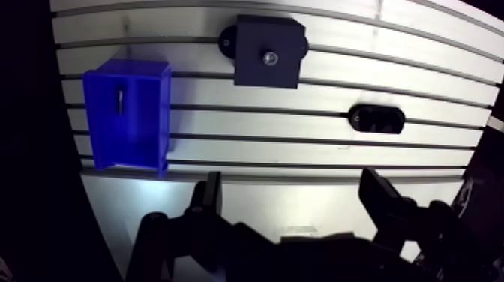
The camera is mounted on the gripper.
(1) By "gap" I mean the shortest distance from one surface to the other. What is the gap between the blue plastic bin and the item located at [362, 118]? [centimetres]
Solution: Approximately 26.3 centimeters.
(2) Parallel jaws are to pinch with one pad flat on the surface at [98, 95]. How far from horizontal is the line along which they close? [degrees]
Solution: Approximately 5°.
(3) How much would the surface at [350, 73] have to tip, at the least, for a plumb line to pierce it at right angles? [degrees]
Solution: Approximately 0°.
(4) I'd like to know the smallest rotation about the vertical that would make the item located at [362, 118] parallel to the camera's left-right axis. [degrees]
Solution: Approximately 4°.
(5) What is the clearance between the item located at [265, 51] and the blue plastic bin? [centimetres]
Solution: Approximately 6.7 centimeters.
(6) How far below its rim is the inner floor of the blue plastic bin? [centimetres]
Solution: Approximately 7.2 centimeters.
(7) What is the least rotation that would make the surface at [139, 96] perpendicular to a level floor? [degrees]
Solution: Approximately 89°.
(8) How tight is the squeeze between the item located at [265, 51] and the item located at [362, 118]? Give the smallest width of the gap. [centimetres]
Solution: Approximately 12.9 centimeters.
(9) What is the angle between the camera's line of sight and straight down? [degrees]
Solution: Approximately 31°.
